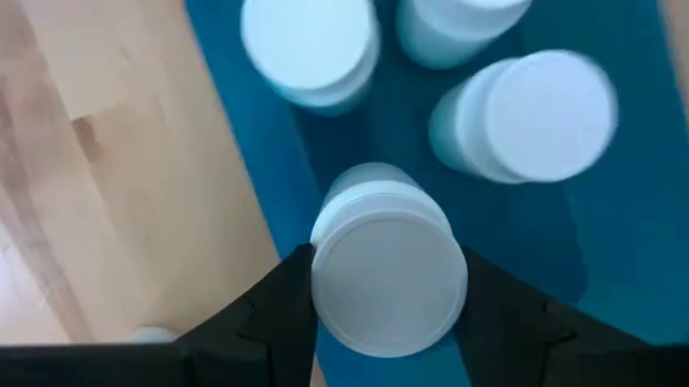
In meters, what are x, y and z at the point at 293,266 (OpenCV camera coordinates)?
(-0.012, 0.017, 0.090)

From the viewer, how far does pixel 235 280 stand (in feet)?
0.64

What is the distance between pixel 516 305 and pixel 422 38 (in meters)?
0.10

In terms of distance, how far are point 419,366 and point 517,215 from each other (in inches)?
3.41

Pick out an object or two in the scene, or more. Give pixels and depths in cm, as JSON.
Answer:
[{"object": "pill bottle", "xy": [389, 277], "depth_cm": 9.4}]

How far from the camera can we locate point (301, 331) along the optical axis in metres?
0.08

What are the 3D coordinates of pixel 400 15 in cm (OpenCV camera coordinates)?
(2.2, -7.2, 15.8)

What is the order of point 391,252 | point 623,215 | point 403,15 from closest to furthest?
point 391,252 → point 403,15 → point 623,215

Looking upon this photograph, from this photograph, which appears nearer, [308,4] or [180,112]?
[308,4]

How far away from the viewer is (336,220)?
9.6 centimetres

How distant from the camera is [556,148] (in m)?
0.11

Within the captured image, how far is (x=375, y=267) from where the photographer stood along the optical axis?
0.308 feet

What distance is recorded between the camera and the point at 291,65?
105mm

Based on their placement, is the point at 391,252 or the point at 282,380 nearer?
the point at 282,380

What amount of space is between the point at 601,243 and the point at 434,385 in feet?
0.34

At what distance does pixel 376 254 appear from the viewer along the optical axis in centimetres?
9.3

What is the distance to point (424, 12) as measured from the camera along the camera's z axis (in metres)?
0.12

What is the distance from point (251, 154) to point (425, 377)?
0.438ft
